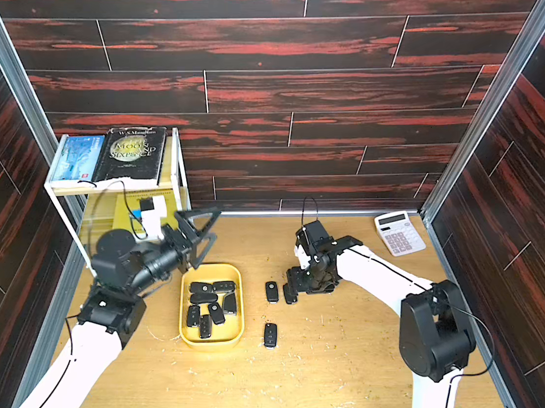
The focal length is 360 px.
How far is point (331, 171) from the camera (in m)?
1.11
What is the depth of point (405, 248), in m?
1.12
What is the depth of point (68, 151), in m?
0.89
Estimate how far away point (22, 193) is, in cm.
92.5
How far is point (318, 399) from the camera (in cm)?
85.6
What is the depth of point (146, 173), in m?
0.83
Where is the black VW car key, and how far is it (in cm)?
(217, 317), 97.5 cm
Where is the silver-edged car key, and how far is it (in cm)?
(205, 324), 95.4 cm
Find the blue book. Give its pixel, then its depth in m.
(79, 159), 0.871 m
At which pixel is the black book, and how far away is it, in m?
(127, 153), 0.879 m
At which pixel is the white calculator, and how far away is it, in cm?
(398, 230), 115.5 cm
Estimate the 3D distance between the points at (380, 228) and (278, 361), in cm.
56.1
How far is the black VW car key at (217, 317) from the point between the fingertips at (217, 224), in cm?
38.3
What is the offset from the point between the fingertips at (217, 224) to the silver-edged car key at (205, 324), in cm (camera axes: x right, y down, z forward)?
-4.9, 24.5, 28.5
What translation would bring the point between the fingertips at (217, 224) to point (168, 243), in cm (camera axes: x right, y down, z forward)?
-8.1, 3.8, -5.6
